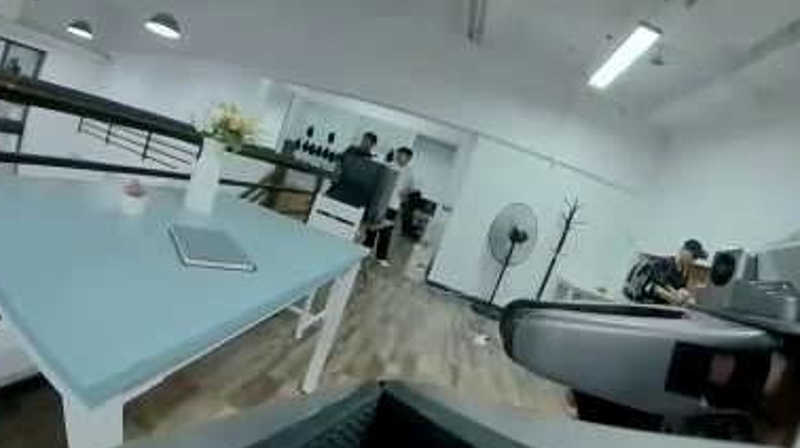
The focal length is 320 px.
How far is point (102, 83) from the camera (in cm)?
471.9
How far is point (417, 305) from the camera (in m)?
3.323
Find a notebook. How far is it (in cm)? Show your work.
Position in the image: (212, 248)
Edge pixels: (172, 242), (244, 251)
Span in the image = sqrt((244 - 172)**2 + (251 - 242)**2) = 73 px
Actual span ~ 15.9 cm
Depth = focal length * actual span / span in the image = 320 * 15.9 / 73 = 69.7 cm
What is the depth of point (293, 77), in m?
4.376
